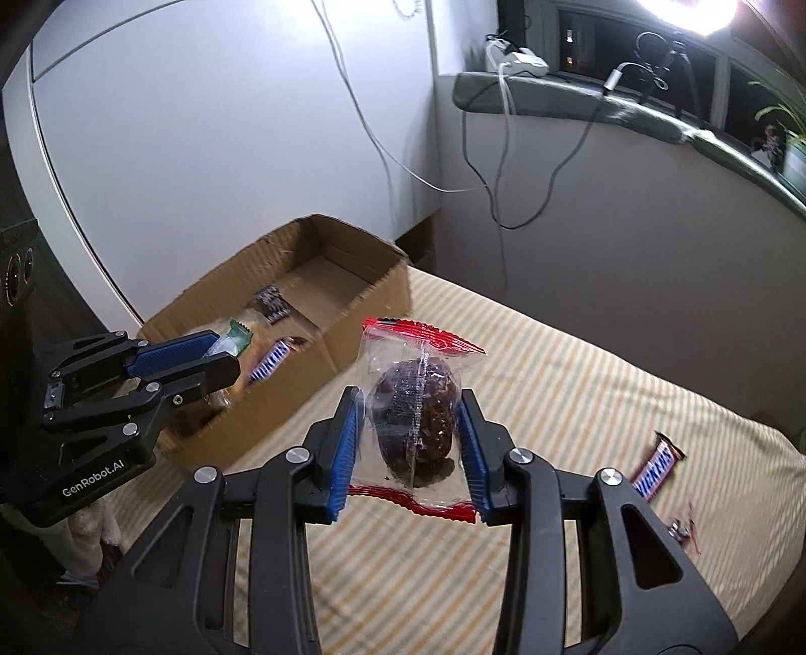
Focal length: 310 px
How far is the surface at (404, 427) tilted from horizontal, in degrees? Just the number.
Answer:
23
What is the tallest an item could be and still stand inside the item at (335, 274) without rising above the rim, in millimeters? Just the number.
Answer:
58
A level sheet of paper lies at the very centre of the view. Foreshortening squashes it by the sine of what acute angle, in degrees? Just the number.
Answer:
49
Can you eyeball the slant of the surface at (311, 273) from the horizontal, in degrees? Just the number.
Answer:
4
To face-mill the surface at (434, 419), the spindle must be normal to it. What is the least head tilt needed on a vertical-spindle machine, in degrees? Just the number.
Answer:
36
